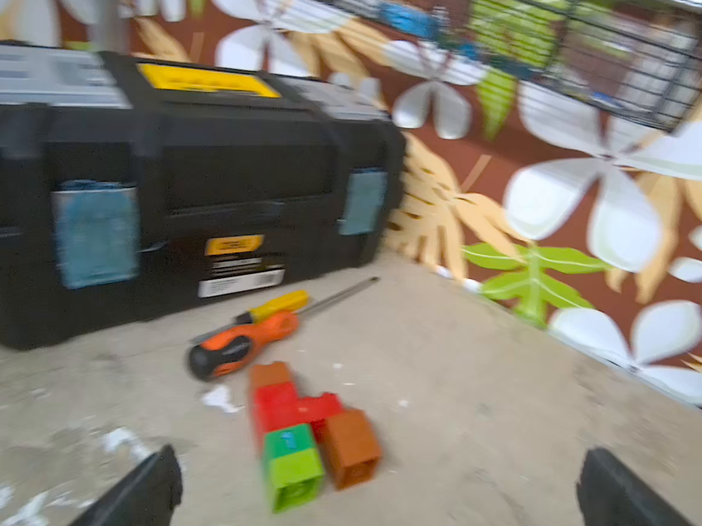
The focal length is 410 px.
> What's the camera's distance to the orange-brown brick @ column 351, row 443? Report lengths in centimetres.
It's roughly 30.4cm from the lens.
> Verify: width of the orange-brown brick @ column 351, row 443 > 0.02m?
yep
